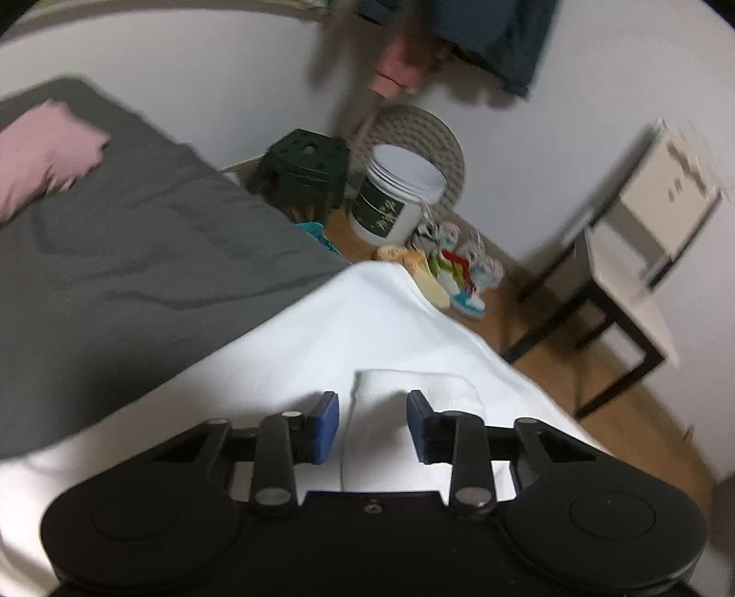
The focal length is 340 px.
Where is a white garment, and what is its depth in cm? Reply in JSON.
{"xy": [368, 318], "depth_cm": 21.6}
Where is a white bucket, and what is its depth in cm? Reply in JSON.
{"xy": [386, 212], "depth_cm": 99.2}
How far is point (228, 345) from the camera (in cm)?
16.8
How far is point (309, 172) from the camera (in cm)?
83.3
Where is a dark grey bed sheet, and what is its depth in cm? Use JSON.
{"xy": [131, 274], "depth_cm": 16.9}
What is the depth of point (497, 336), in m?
1.080
